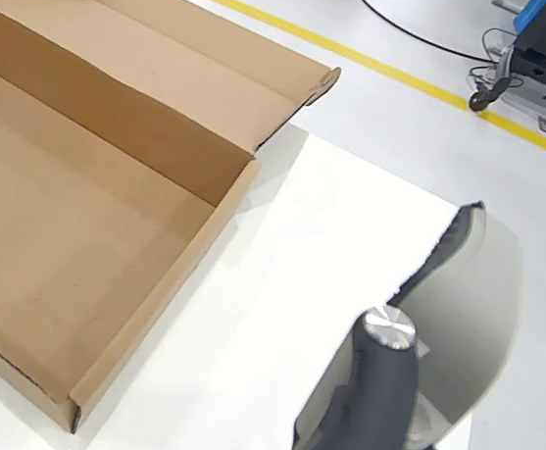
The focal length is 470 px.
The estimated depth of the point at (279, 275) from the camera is 397 millimetres.
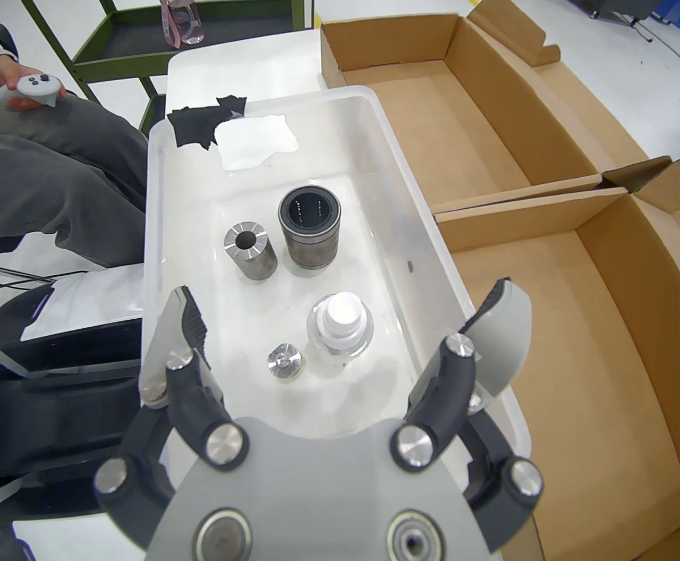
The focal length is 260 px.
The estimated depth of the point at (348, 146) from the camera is 272 millimetres.
